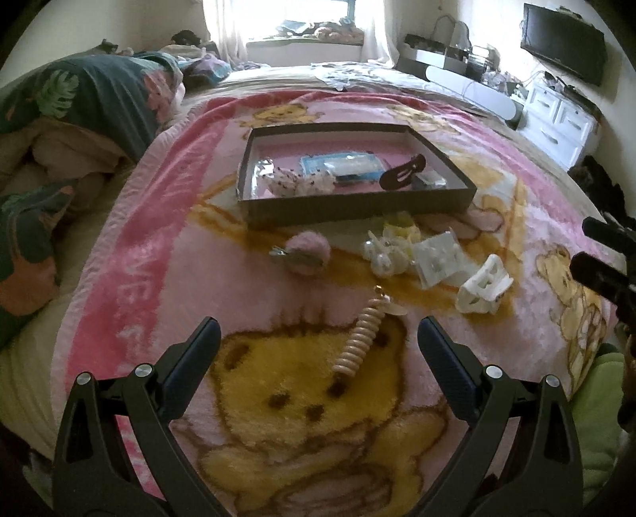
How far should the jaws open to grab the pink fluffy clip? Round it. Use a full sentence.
The breadth of the pink fluffy clip is about 4 cm.
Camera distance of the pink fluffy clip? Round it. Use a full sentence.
From the lens, the pink fluffy clip is about 20 cm away.
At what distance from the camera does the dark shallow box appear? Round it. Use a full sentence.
In camera coordinates, the dark shallow box has a depth of 42 cm.
